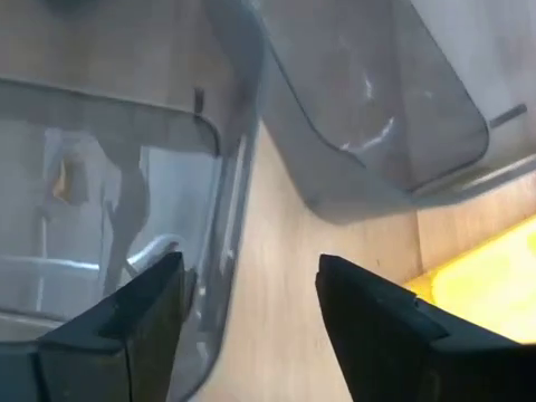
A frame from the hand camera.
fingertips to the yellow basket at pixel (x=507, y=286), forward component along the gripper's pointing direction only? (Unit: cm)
roughly 7.0 centimetres
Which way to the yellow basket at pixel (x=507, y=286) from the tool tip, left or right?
right
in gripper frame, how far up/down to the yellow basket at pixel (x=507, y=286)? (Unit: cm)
5.4 centimetres down
